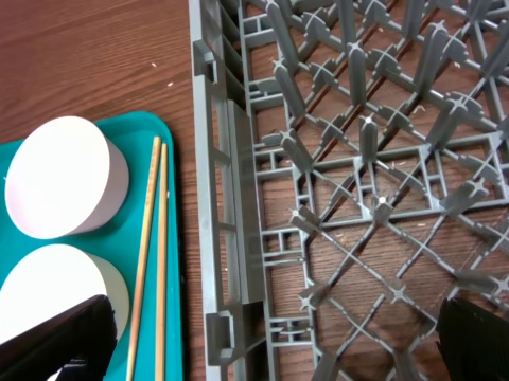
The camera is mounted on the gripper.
The TCP must translate sideways to align with the white bowl @ (66,185), by 219 mm left.
From the viewpoint of this photo, the white bowl @ (66,185) is 352 mm away.
